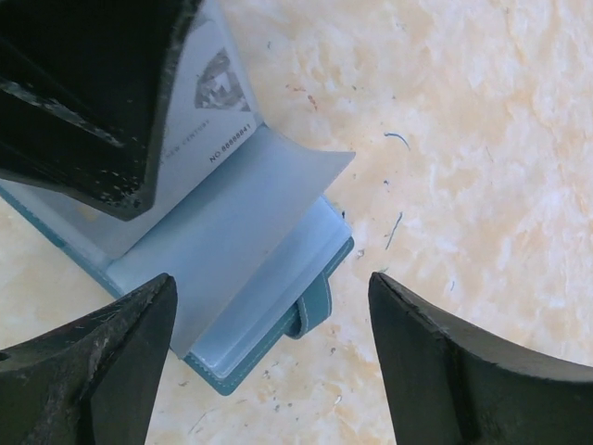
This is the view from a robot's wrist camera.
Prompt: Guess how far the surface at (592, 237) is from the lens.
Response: It's roughly 36.0 cm from the lens.

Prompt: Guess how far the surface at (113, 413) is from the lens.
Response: It's roughly 8.9 cm from the lens.

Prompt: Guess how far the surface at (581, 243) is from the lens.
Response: It's roughly 35.2 cm from the lens.

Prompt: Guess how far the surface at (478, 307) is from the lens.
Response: It's roughly 28.7 cm from the lens.

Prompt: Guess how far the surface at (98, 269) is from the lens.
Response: It's roughly 16.0 cm from the lens.

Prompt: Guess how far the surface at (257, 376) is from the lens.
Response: It's roughly 20.3 cm from the lens.

